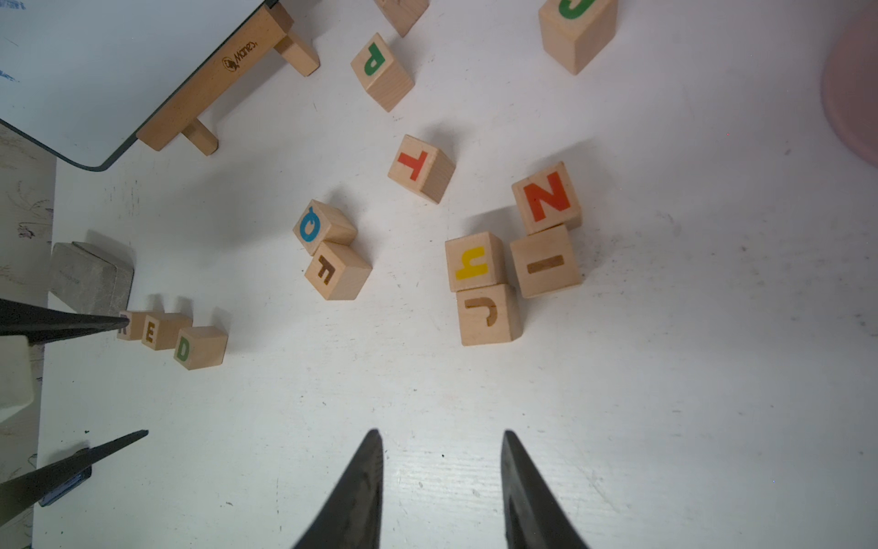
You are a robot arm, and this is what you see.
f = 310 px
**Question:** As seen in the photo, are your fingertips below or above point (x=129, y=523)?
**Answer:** above

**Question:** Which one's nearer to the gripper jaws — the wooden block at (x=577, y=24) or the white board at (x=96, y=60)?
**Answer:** wooden block

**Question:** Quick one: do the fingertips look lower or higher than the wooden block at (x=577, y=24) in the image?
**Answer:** lower

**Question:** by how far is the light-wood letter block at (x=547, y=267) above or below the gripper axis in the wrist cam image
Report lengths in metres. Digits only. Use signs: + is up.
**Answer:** 0.019

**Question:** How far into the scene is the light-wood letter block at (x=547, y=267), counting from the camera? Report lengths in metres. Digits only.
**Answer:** 0.160

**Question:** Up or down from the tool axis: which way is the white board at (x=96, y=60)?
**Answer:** up

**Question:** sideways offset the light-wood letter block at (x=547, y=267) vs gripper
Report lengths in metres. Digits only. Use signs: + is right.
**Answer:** 0.053

